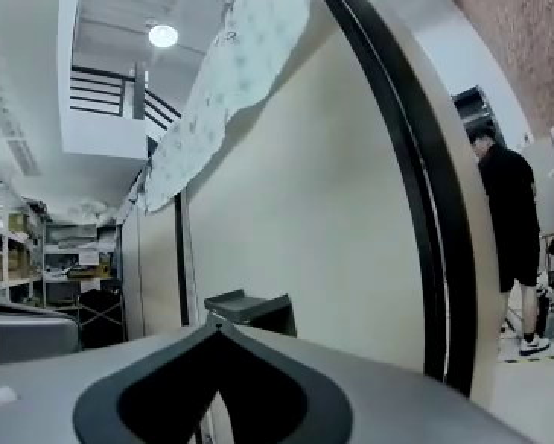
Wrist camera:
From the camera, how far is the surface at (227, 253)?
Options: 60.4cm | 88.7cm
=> 60.4cm
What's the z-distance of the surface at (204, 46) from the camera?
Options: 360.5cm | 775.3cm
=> 360.5cm
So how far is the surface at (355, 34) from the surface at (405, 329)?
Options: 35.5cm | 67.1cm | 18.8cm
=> 35.5cm
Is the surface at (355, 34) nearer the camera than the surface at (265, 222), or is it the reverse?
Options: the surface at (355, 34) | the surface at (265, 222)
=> the surface at (355, 34)
